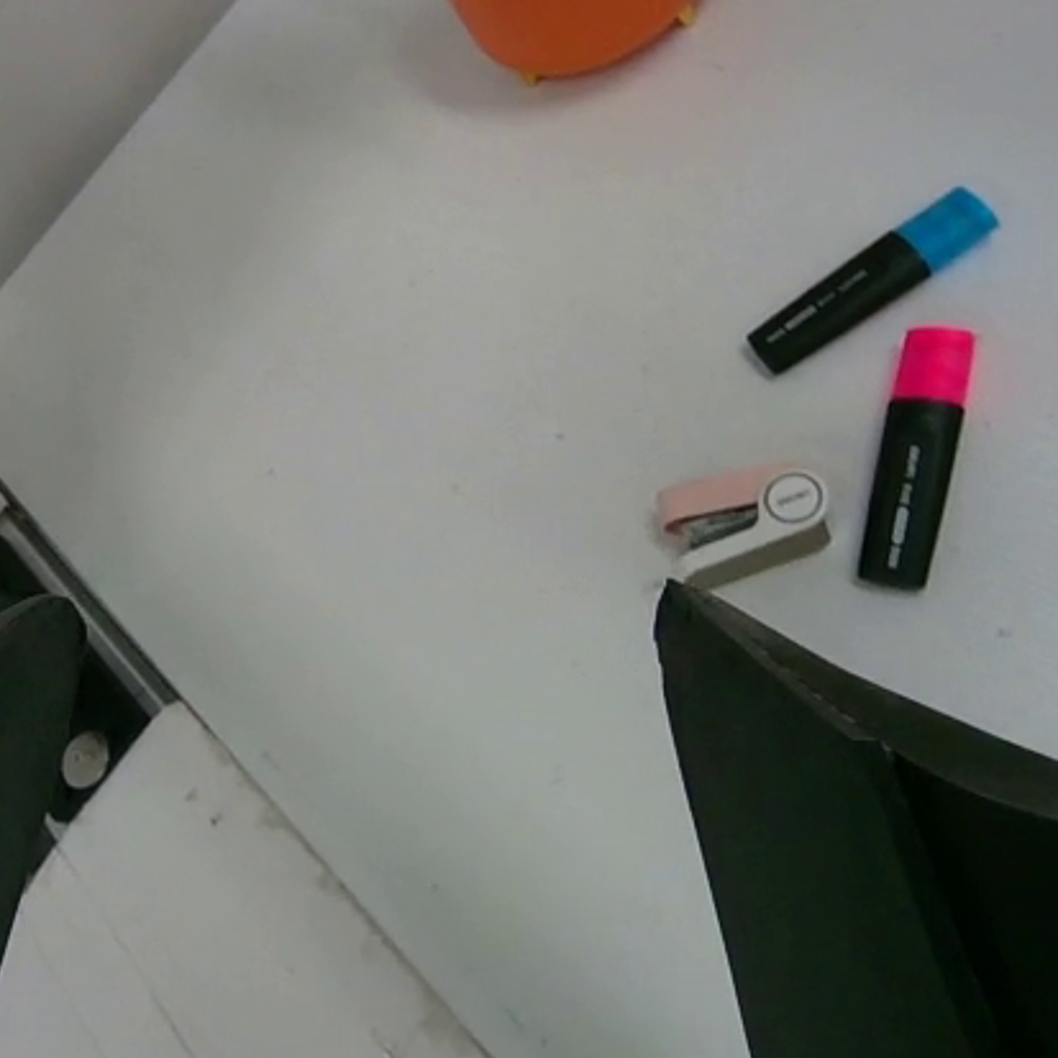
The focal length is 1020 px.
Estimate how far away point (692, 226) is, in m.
0.485
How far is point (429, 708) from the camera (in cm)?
44.7
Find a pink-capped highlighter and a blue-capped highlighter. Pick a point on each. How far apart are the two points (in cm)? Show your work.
Pink-capped highlighter: pixel (936, 365), depth ≈ 38.9 cm
Blue-capped highlighter: pixel (951, 224), depth ≈ 41.1 cm
Difference in the image plane ≈ 6.3 cm
Depth difference = 41.1 − 38.9 = 2.2 cm
Distance = √(difference in the image plane² + depth difference²) = √(6.3² + 2.2²) = 6.7 cm
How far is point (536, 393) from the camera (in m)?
0.488
